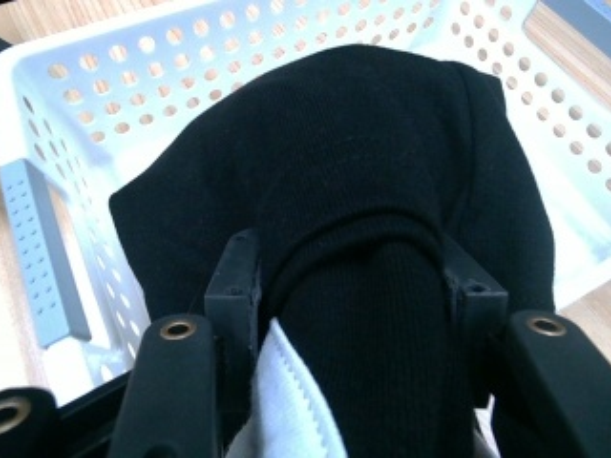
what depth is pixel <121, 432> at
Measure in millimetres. Around 48 millimetres
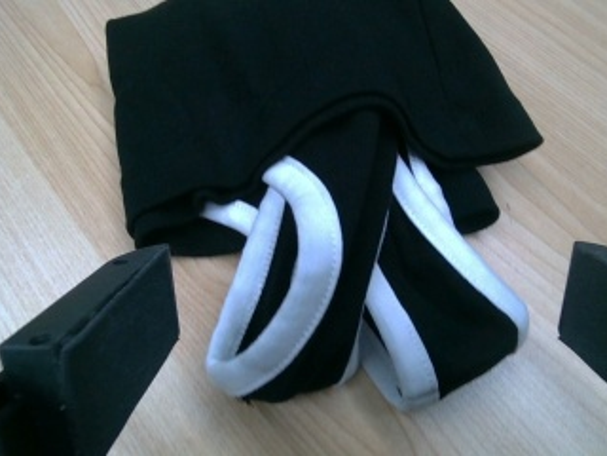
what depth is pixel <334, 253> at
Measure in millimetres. Around 103 millimetres
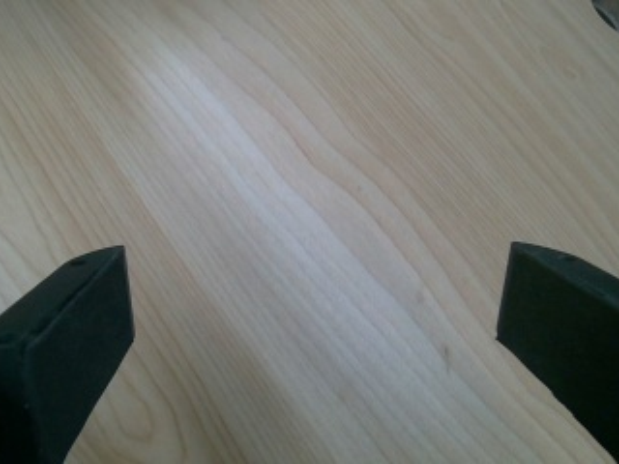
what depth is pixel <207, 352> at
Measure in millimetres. Around 143 millimetres
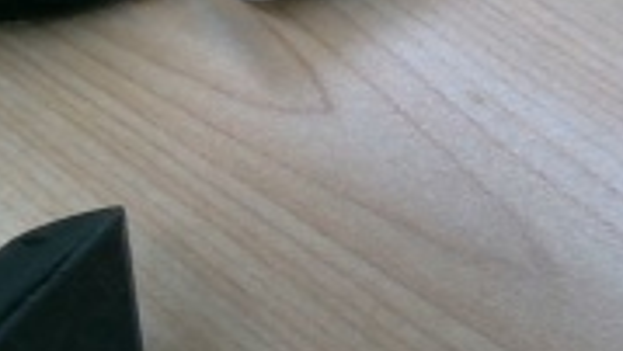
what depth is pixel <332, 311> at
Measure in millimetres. Around 102 millimetres
